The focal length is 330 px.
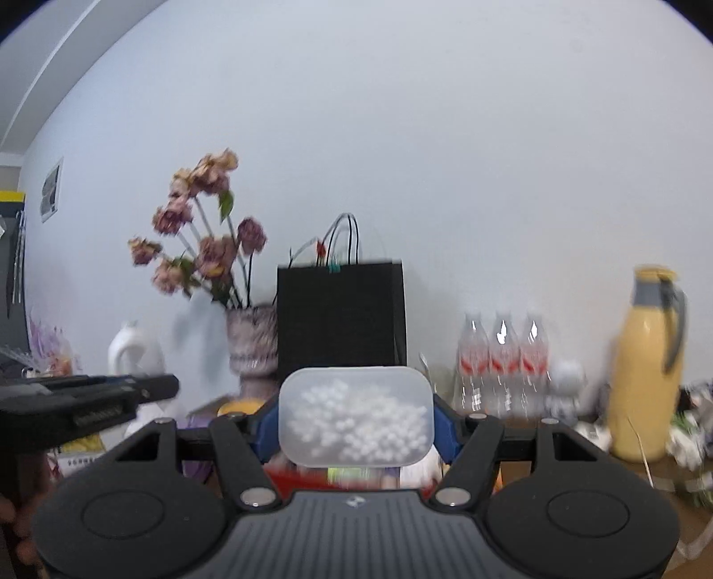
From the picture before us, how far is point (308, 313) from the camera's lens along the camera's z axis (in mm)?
652

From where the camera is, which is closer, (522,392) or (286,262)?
(522,392)

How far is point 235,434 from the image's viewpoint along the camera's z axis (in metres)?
0.082

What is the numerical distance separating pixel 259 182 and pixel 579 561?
0.885 meters

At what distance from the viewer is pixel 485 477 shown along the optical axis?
2.48 inches

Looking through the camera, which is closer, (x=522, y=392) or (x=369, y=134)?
(x=522, y=392)

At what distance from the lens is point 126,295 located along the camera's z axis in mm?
1027

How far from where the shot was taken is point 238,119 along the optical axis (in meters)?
0.769

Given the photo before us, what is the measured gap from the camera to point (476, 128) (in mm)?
588

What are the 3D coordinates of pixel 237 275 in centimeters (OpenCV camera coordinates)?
(-27.4, -10.6, 72.1)

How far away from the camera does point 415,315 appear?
69.4 cm

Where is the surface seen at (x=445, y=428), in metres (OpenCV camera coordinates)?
(0.029, 0.036, 0.104)

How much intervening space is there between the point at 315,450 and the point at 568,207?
0.689m

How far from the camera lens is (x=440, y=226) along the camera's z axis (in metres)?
0.651

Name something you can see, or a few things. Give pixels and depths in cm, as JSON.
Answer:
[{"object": "red box", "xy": [303, 481], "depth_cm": 35.1}]

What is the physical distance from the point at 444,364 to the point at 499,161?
17.80 inches

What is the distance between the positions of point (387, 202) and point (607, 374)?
61.9 centimetres

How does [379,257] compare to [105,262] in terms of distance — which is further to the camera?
[105,262]
